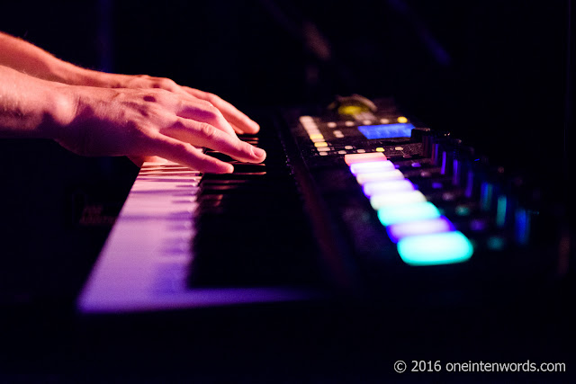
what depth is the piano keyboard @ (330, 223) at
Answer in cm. 53.7 cm
